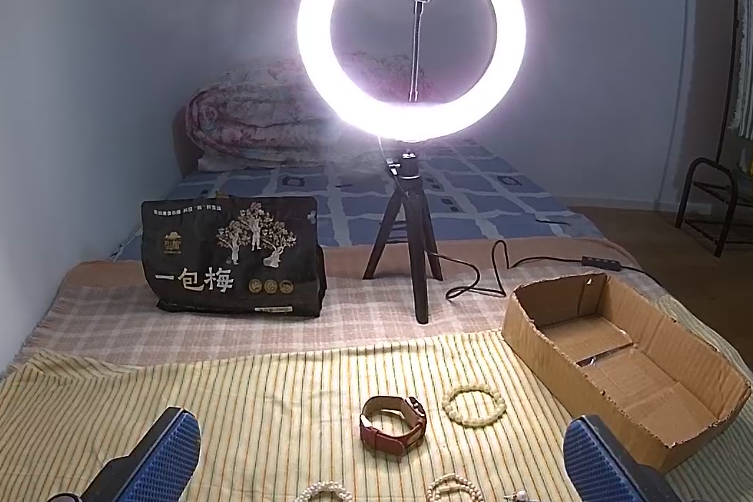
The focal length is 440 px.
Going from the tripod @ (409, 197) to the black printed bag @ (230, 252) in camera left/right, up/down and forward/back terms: 9 in to the left, 3 in down and 0 in back.
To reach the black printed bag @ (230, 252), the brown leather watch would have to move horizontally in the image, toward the left.
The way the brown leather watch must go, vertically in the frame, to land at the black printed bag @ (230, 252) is up.
